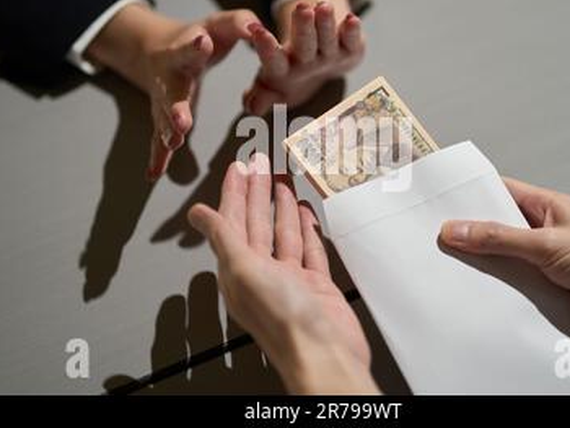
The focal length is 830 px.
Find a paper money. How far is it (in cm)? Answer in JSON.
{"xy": [359, 140], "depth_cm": 54.7}
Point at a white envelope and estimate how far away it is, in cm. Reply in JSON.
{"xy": [463, 292], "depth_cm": 48.6}
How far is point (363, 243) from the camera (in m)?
0.494
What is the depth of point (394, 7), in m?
0.638
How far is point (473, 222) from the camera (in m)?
0.496
